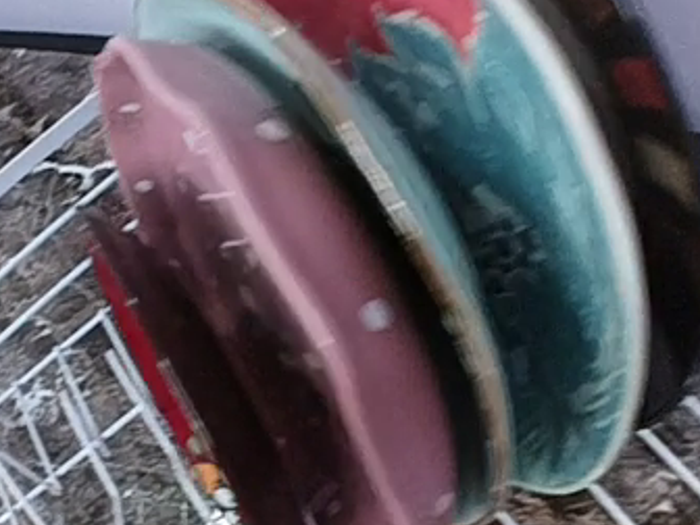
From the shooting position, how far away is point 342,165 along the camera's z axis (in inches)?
5.95

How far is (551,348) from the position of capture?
19.2cm

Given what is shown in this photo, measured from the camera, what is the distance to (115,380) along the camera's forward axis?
352 mm

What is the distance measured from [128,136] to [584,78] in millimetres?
177

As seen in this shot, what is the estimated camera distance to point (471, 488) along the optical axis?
0.17 meters

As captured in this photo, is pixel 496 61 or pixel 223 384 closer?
pixel 496 61

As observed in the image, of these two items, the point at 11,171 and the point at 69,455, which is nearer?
the point at 11,171

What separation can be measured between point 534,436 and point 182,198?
13.7 centimetres

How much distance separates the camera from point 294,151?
0.485ft

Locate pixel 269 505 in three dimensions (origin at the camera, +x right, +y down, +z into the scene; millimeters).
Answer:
(-21, 63, 176)

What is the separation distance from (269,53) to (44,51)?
0.48 metres

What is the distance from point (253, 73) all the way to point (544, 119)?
0.219 ft

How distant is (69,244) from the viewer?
413 mm

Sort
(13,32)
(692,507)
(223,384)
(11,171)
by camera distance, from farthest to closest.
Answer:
1. (13,32)
2. (11,171)
3. (692,507)
4. (223,384)

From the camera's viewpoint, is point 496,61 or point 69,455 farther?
point 69,455

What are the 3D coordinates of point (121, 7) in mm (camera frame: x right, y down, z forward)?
(-174, -197, 507)

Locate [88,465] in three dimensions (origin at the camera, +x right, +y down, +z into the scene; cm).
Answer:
(-13.1, 10.0, 33.0)

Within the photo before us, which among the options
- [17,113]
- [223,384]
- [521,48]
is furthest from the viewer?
[17,113]

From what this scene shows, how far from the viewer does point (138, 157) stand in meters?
0.25

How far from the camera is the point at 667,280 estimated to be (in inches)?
5.32

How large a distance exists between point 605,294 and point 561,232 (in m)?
0.02

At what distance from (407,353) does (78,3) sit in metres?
0.50

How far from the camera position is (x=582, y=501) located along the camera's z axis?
262mm
